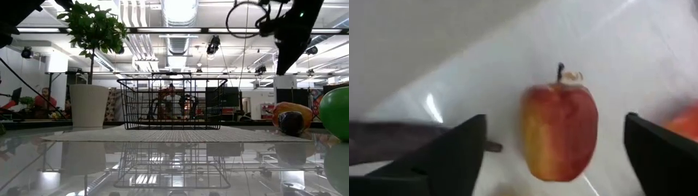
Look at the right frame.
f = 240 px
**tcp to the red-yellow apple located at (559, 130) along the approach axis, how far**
Still 6.0cm.

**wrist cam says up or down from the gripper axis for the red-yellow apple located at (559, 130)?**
Down from the camera's view.

